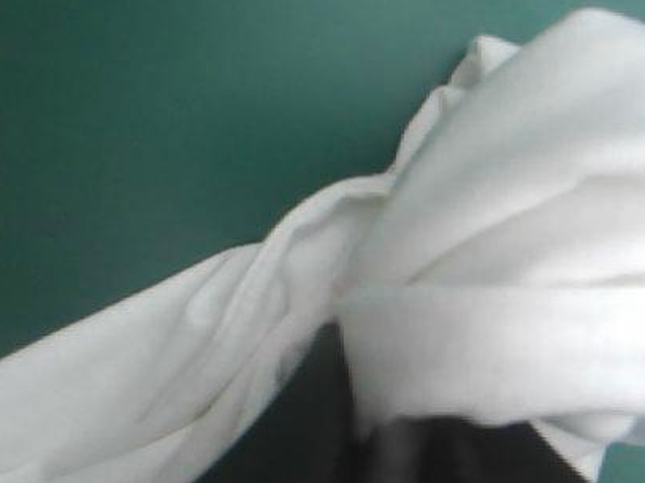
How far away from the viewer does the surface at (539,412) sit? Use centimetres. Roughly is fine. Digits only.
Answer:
9
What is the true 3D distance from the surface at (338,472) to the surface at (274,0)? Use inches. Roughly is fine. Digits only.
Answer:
3
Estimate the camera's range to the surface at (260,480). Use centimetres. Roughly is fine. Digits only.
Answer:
8
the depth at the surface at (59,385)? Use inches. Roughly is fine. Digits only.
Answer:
6
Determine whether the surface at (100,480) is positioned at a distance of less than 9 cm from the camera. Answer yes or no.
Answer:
no
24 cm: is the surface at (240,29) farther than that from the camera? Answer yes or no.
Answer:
no
